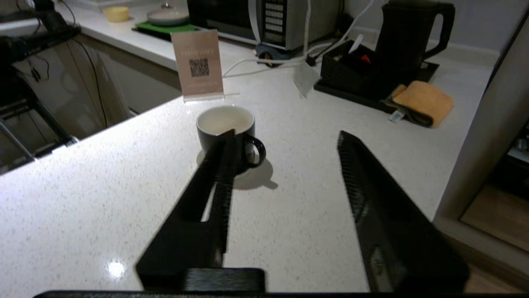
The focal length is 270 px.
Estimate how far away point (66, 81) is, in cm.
142.0
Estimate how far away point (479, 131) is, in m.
0.923
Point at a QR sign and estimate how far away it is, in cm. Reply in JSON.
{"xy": [199, 65], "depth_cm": 62.0}
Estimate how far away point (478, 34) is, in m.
0.818
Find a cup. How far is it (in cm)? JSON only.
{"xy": [219, 119], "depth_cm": 45.0}
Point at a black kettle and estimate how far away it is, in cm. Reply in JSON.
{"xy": [410, 15], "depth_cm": 65.4}
